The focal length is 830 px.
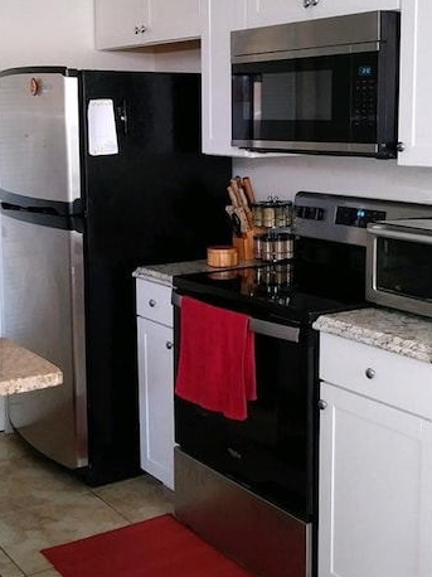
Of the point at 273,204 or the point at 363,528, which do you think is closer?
the point at 363,528

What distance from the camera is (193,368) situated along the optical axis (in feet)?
9.54

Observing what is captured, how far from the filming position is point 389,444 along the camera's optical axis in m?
2.27

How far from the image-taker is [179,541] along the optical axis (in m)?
3.06

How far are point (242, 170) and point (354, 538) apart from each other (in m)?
1.77

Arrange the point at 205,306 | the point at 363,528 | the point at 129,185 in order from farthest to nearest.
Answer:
the point at 129,185 → the point at 205,306 → the point at 363,528

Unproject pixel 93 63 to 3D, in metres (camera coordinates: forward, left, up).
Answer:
(4.02, 0.60, 1.10)

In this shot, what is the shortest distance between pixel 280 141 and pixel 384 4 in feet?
2.12

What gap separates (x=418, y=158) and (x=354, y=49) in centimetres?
40

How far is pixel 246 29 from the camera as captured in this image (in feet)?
9.80

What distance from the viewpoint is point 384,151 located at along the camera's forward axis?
2500mm

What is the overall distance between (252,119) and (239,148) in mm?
132

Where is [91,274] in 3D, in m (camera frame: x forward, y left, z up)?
(3.31, 0.49, 0.06)

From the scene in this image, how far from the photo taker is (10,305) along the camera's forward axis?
3815mm

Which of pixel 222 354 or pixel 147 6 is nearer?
pixel 222 354

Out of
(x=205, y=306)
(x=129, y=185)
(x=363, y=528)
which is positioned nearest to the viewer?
(x=363, y=528)

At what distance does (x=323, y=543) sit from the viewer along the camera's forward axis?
255 centimetres

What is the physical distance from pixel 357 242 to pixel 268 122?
1.77ft

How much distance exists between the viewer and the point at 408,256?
2382 mm

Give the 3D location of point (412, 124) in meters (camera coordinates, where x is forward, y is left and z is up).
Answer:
(2.43, -0.58, 0.49)

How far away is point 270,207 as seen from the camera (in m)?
3.29

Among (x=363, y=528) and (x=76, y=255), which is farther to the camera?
(x=76, y=255)

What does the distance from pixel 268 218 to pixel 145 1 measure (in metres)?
1.14
